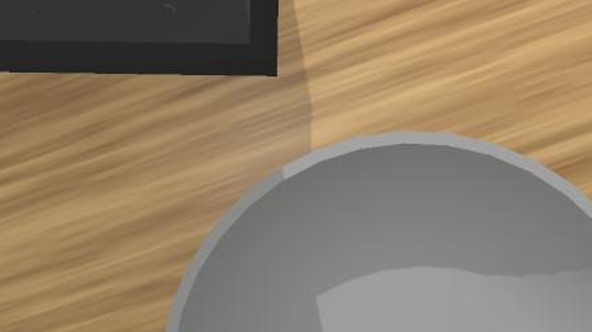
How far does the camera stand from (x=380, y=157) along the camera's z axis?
0.130 metres

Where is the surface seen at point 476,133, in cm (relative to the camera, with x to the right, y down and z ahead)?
(5.3, -0.9, 14.9)

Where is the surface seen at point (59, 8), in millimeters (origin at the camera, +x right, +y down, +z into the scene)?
(-52, -35, 122)

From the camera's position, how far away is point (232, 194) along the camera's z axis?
0.158 metres

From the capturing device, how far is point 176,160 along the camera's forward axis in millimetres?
160

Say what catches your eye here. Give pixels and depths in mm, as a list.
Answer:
- block [94,11]: 121 mm
- bowl [415,303]: 147 mm

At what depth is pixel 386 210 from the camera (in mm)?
144

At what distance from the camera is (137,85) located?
0.161m

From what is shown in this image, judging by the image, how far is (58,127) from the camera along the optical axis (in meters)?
0.164

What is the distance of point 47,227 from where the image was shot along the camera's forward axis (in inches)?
6.46

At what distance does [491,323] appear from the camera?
14.4 centimetres

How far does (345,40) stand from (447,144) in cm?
4.9
